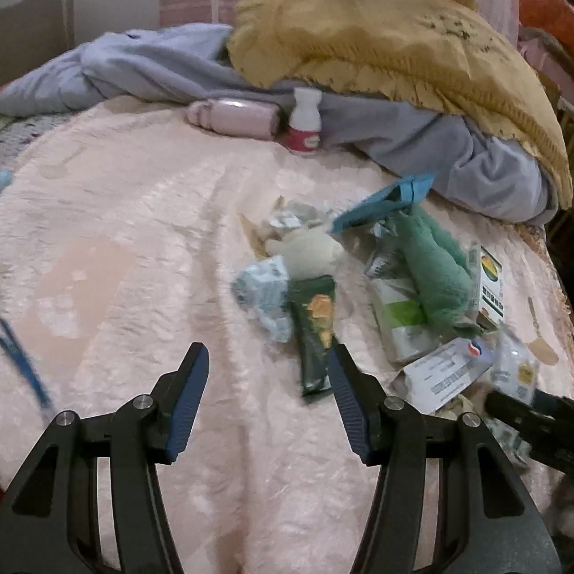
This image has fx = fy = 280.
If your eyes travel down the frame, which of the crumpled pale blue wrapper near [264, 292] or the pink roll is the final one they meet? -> The crumpled pale blue wrapper.
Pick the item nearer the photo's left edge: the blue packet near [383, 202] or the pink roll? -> The pink roll.
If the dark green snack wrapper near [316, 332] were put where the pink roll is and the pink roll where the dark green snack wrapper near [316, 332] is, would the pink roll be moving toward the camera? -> Yes.
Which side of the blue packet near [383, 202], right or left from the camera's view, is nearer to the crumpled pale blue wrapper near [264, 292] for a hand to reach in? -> Left.
